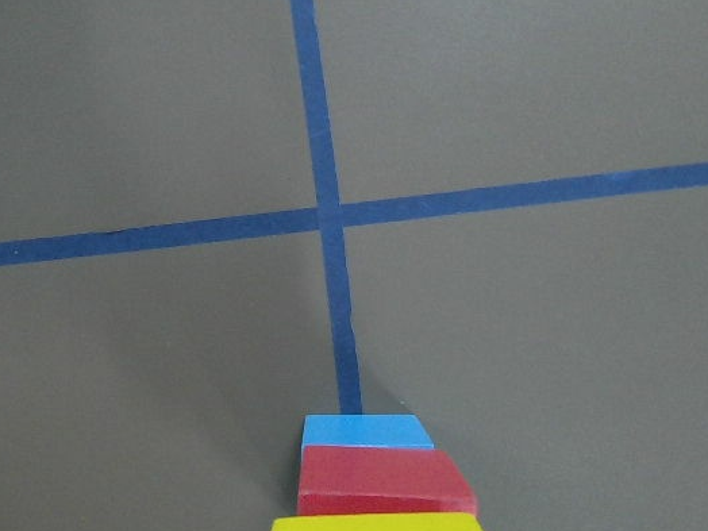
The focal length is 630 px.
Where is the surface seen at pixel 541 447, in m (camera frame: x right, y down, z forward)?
(0.081, 0.079, 0.273)

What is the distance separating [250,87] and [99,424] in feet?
0.52

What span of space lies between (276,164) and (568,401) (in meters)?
0.16

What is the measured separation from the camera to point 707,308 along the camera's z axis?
276 mm

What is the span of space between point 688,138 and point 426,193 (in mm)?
115

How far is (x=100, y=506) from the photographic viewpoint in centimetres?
26.6

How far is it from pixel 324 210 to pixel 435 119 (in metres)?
0.06

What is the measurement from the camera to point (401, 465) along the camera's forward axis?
20.8 centimetres

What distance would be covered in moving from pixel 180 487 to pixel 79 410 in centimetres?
5.5

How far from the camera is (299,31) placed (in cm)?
26.9

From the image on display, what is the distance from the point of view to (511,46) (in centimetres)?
27.3

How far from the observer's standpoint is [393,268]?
271 mm

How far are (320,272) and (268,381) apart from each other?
0.172 ft

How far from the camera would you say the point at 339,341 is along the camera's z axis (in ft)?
0.89

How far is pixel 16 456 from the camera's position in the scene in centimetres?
26.4

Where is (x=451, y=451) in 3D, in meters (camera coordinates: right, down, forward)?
(0.043, 0.081, 0.272)

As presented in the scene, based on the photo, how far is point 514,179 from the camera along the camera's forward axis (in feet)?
0.90

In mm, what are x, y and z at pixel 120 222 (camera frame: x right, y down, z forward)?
(-100, -19, 266)
